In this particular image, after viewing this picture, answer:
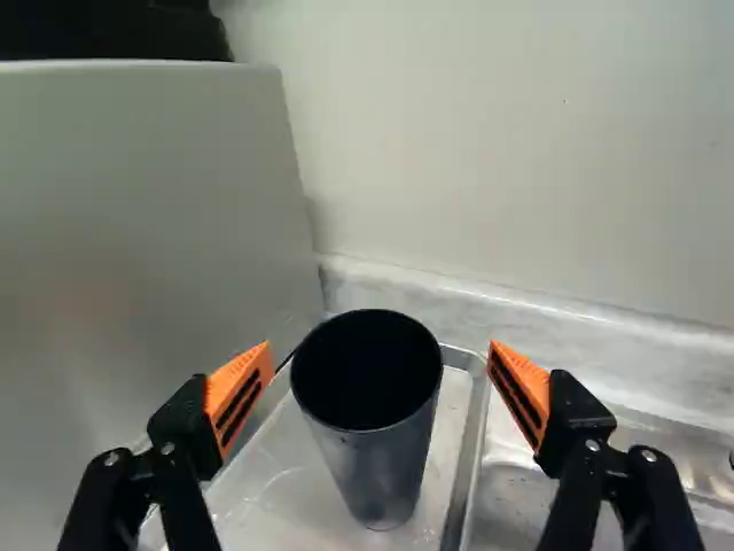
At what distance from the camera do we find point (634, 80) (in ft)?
0.68

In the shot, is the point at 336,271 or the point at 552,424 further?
the point at 336,271

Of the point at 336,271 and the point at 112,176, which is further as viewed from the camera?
the point at 336,271

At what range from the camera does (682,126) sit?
209 mm

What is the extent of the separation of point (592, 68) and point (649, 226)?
5.93 inches

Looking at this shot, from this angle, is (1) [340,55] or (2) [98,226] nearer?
(2) [98,226]

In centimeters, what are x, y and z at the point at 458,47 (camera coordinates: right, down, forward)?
(7.2, -21.4, 24.2)

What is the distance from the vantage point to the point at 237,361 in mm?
153

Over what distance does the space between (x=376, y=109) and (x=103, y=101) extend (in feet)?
0.76

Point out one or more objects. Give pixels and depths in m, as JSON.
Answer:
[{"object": "cup", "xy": [384, 471], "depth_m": 0.153}, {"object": "tray", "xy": [281, 495], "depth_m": 0.248}]

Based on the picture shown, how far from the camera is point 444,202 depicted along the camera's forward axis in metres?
0.32

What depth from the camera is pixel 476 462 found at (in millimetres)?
250

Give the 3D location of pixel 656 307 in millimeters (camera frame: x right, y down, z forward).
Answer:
(296, 22, 286)

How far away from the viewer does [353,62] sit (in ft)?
0.92

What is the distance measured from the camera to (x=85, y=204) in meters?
0.15

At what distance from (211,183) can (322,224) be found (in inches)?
8.00

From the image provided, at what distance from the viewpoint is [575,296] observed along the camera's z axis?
31.6 centimetres

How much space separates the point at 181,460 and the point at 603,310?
0.38 meters
